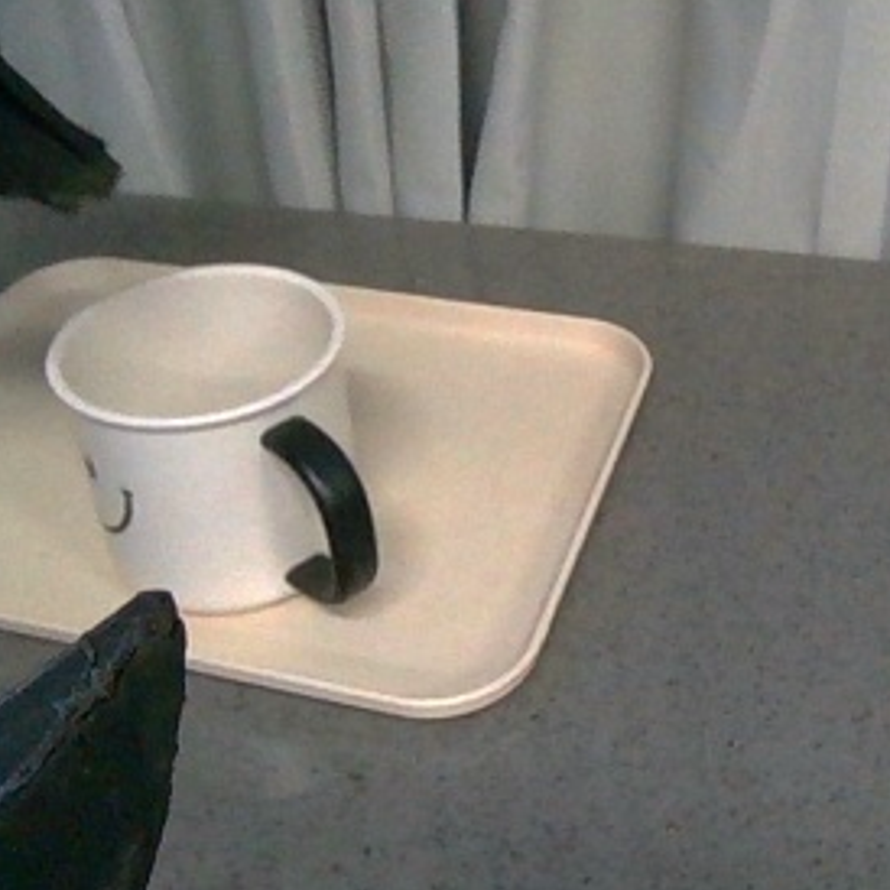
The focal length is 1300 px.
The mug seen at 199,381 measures 8 cm across.
